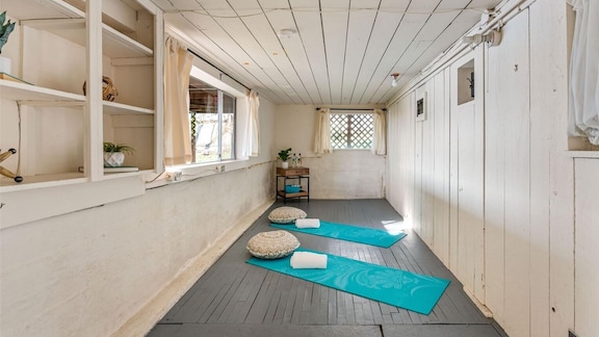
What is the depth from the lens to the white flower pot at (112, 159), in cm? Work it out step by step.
Edges: (103, 157), (125, 157)
True span across the line of sight ≈ 11.5 cm
Span in pixels = 125 - 103 = 22 px
Focal length ≈ 270 px
Distance = focal length * true span / span in pixels = 270 * 11.5 / 22 = 141.1 cm
